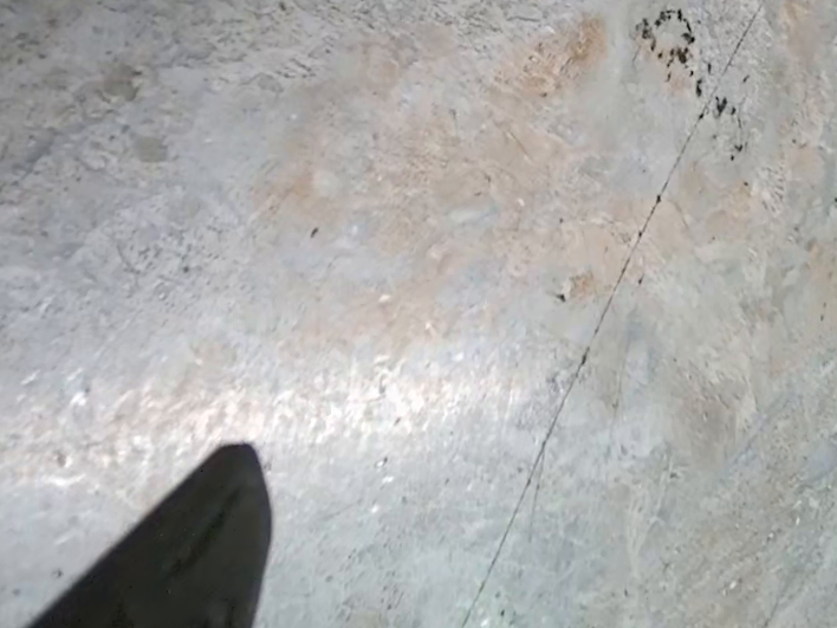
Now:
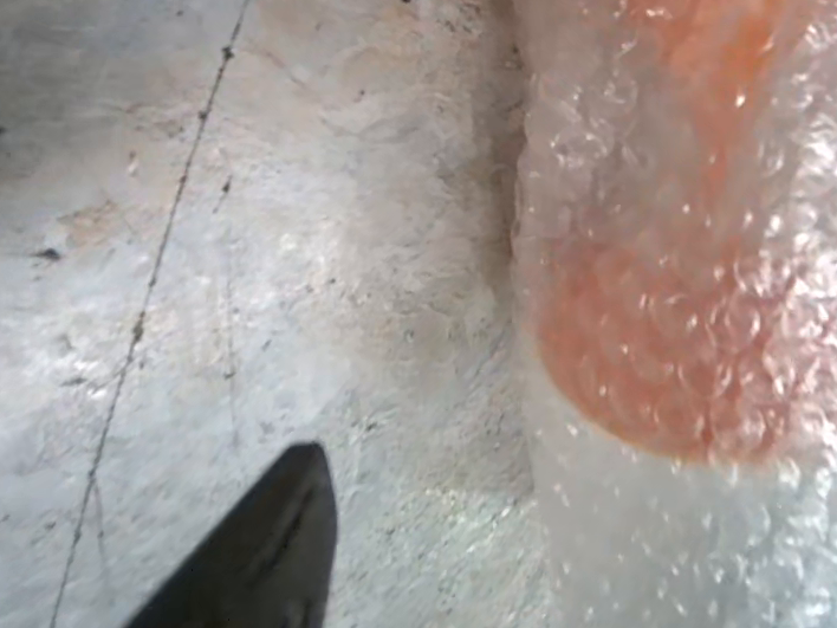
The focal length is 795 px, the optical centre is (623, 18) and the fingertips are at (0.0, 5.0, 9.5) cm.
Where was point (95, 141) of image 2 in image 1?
[594, 236]
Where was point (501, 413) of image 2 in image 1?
[743, 500]
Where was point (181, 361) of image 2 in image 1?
[597, 386]
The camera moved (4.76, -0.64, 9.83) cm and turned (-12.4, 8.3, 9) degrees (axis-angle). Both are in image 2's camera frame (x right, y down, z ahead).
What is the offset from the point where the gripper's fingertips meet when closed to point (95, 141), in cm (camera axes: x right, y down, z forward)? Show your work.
Same point in image 1: (594, 236)
Lens distortion: small
Without the rotation = (594, 236) rotated by (12.4, -8.3, -9) degrees = (501, 72)
Disparity in x = 501 - 95 = 406 px
Pixels from centre = 501 - 623 = -122 px
Depth = (focal length * move right - pixels from centre * move ahead) / disparity = (795 * 4.76 - (-122) * 9.83) / 406 = (3784.2 - (-1199.26)) / 406 = 4983.46 / 406 = 12.3 cm
Right of the camera = (x - centre x) * depth / focal length = (95 - 623) * 12.3 / 795 = -8.2 cm
Down from the camera = (y - centre y) * depth / focal length = (141 - 18) * 12.3 / 795 = 1.9 cm
From the fingertips = (right, down, depth) - fingertips = (-8.2, 1.9, 12.3) - (0.0, 5.0, 9.5) = (-8.2, -3.1, 2.8) cm
Is that point where the fingertips would close? no
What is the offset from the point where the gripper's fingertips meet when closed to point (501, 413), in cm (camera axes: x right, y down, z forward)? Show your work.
Same point in image 1: (743, 500)
Lens distortion: small
Without the rotation = (743, 500) rotated by (12.4, -8.3, -9) degrees = (674, 271)
Disparity in x = 674 - 501 = 173 px
Pixels from centre = 674 - 623 = 51 px
Depth = (focal length * move right - pixels from centre * move ahead) / disparity = (795 * 4.76 - 51 * 9.83) / 173 = (3784.2 - 501.33) / 173 = 3282.87 / 173 = 19.0 cm
Right of the camera ~ -2.9 cm
Down from the camera ~ 8.8 cm
From the fingertips = (right, down, depth) - fingertips = (-2.9, 8.8, 19.0) - (0.0, 5.0, 9.5) = (-2.9, 3.8, 9.5) cm
Is that point where the fingertips would close? no
